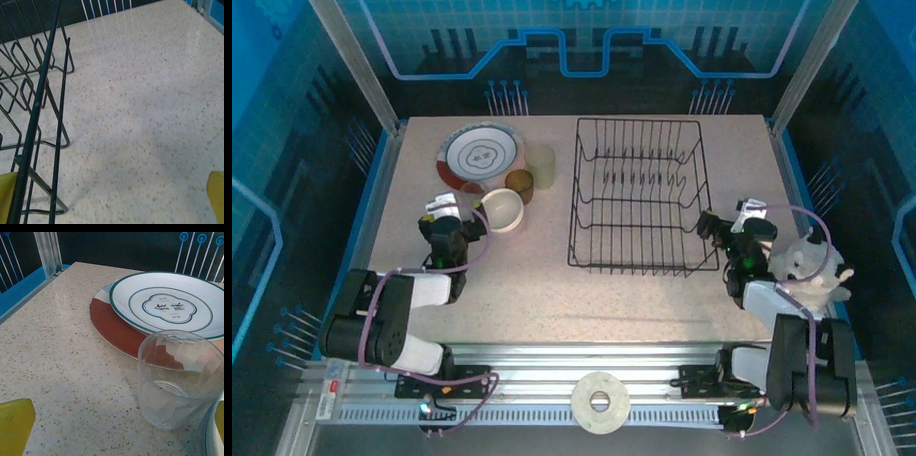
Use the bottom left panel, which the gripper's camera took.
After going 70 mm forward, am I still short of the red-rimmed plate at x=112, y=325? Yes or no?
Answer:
Yes.
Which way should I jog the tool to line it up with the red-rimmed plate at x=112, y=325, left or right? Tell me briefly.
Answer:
Left, judging by the image.
